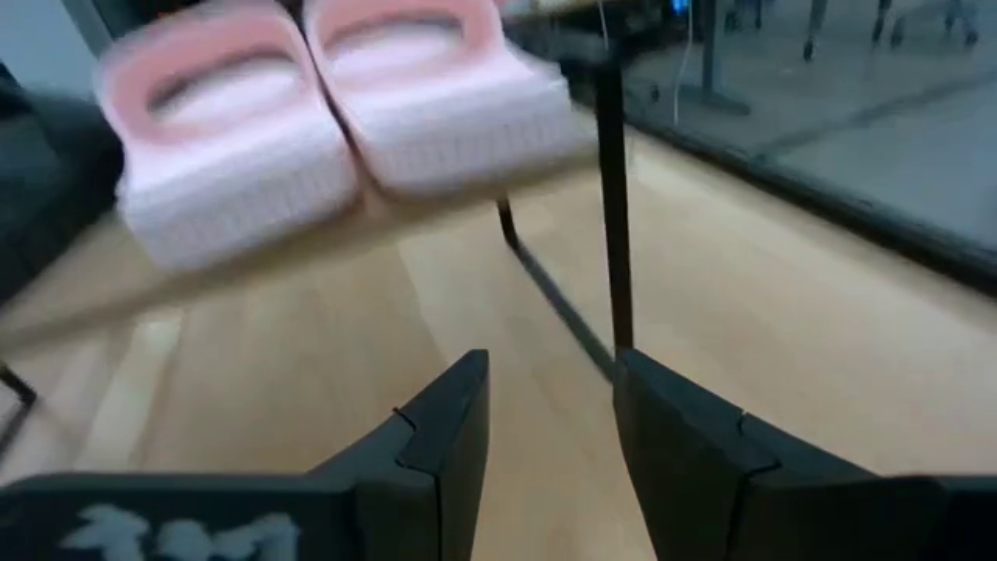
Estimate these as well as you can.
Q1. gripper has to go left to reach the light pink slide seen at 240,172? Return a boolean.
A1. true

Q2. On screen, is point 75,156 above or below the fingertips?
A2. above

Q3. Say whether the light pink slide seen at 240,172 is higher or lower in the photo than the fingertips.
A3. higher

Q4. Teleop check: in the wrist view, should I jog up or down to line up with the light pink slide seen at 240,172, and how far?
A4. up 3.0 centimeters

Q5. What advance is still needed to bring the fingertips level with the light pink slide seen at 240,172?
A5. 9.1 centimeters

